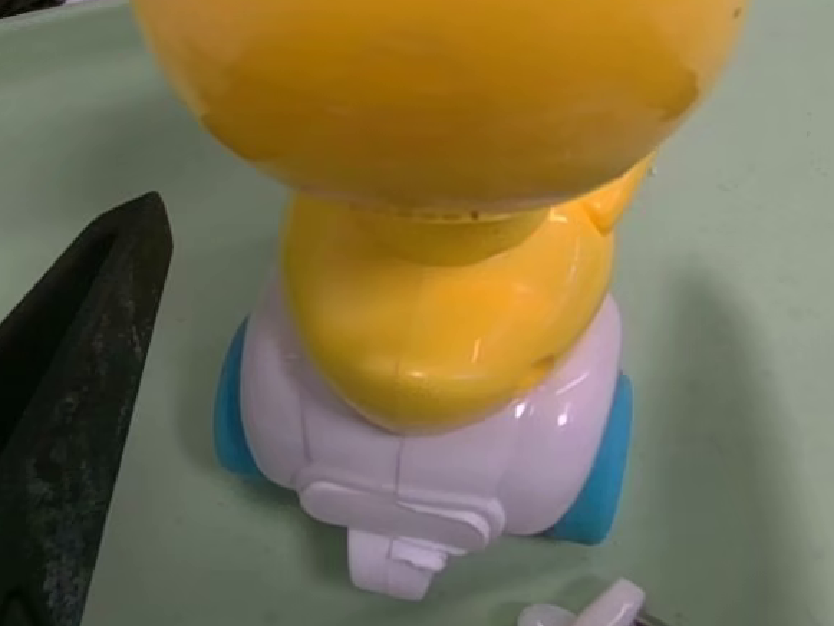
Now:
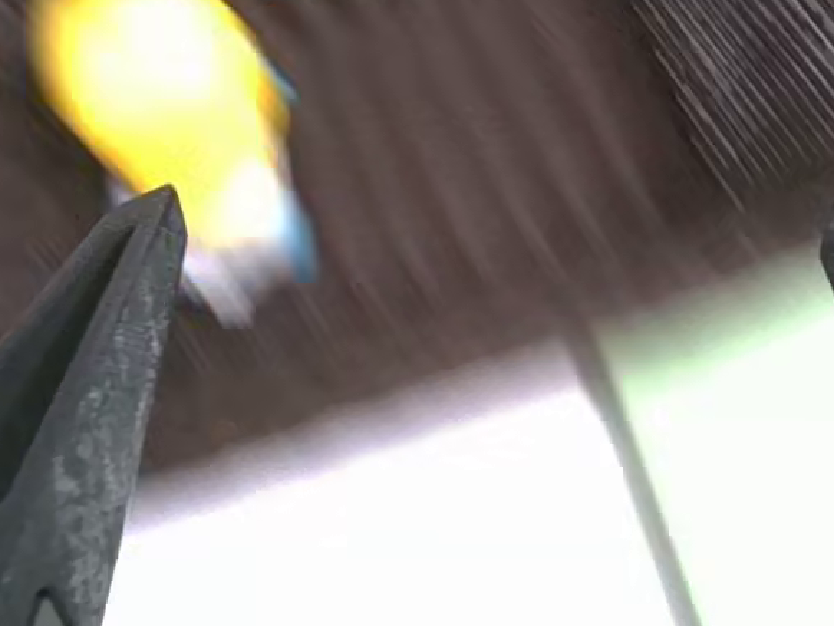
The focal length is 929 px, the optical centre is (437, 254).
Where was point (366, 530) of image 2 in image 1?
out of view
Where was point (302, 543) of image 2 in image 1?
out of view
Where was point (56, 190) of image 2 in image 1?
out of view
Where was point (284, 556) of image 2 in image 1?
out of view
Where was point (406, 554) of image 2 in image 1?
out of view
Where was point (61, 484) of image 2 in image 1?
on the gripper
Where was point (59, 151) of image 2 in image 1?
out of view
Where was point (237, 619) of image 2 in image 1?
out of view
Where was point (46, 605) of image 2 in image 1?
on the gripper
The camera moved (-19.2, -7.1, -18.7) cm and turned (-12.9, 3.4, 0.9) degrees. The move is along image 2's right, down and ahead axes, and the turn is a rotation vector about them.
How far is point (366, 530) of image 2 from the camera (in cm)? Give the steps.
In image 1: out of view, so can't triangulate
Depth ≈ 32.3 cm
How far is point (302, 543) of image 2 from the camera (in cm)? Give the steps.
In image 1: out of view, so can't triangulate
Depth ≈ 32.1 cm
